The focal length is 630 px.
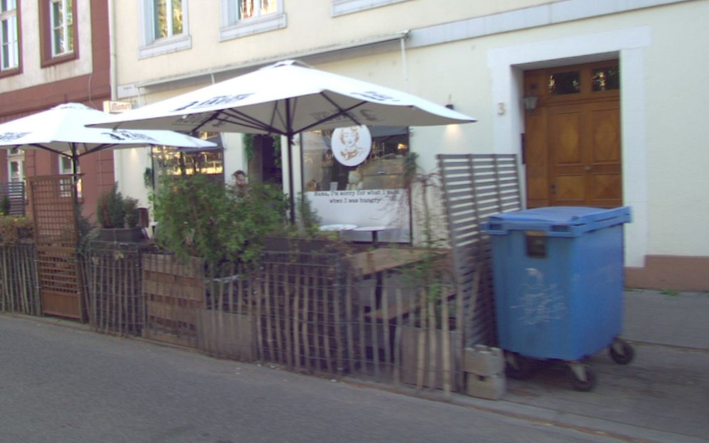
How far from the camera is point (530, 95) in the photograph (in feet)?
31.2

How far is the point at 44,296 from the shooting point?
7.69 meters

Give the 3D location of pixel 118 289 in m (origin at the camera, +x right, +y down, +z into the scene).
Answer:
(-2.72, 0.77, 6.98)

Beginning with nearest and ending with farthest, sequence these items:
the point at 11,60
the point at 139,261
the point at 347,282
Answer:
the point at 347,282
the point at 139,261
the point at 11,60

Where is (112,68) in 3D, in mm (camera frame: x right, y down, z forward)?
(-5306, -3267, 13125)

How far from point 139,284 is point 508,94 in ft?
18.3

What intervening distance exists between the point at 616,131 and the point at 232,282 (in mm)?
5816

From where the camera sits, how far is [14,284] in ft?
26.9

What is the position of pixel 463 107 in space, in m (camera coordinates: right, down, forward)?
(1.56, -1.62, 9.37)

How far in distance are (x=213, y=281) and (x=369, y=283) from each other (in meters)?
1.55

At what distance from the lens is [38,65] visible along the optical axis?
14.7 metres

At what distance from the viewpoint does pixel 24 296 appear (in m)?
8.01

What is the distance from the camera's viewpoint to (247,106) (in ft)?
19.1

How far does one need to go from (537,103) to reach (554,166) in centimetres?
92

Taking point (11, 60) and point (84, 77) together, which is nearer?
point (84, 77)

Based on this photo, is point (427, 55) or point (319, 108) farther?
point (427, 55)

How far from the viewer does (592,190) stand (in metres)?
9.26

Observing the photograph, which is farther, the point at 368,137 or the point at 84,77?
the point at 84,77

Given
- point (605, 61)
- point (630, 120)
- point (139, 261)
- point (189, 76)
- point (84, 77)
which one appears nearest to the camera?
point (139, 261)

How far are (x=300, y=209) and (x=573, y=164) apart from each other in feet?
17.4

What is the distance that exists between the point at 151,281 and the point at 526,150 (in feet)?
18.7

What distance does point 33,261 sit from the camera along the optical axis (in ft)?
25.5

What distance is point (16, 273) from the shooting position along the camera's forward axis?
808cm
